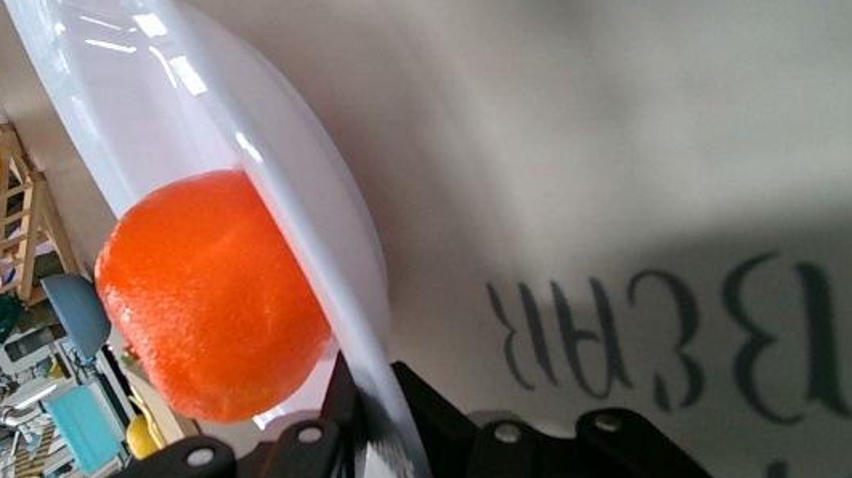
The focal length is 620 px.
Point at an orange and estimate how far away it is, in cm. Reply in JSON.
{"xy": [210, 297], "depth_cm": 15.1}
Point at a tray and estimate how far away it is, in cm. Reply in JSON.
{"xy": [628, 8], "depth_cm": 9.5}
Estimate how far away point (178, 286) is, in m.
0.151
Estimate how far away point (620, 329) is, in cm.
12.5
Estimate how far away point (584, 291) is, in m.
0.128
